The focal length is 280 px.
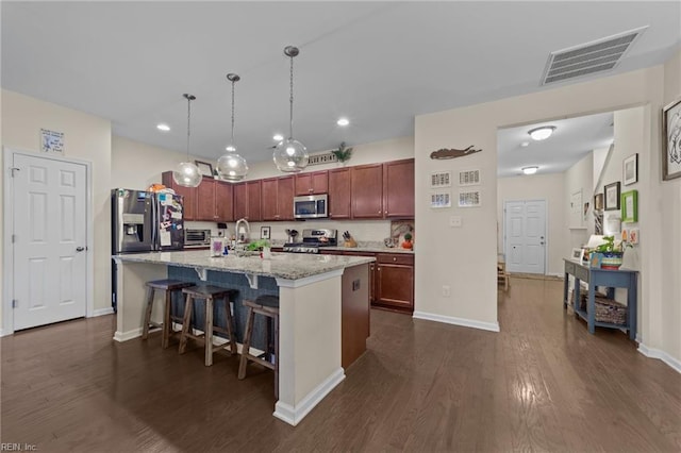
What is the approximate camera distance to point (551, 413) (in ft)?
5.87

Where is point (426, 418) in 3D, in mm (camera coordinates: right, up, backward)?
(537, -1205, -1747)

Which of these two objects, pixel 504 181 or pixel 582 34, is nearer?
pixel 582 34

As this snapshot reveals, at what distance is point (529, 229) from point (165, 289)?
8058 mm

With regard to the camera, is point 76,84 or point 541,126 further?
point 541,126

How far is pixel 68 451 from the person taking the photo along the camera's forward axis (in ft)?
4.86

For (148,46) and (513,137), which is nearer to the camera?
(148,46)

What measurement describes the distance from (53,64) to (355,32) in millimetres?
2806

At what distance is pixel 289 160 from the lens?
8.47 ft

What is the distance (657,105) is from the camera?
8.55ft

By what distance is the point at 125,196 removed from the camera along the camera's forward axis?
396 centimetres

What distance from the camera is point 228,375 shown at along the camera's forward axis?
2.24 m

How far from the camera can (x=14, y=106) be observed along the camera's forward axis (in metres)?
3.13

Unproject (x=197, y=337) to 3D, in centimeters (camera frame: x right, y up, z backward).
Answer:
(-133, -103, -258)

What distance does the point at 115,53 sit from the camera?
239cm

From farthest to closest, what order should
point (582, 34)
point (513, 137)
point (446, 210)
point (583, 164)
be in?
point (583, 164) → point (513, 137) → point (446, 210) → point (582, 34)

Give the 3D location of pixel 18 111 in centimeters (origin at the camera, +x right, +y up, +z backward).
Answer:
(-366, 131, -316)

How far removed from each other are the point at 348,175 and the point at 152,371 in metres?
3.70

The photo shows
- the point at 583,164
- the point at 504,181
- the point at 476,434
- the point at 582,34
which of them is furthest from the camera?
the point at 504,181

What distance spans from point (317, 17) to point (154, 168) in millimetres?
4475

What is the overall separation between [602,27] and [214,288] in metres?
3.81

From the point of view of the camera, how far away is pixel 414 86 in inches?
117

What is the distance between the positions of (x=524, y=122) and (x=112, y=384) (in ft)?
15.1
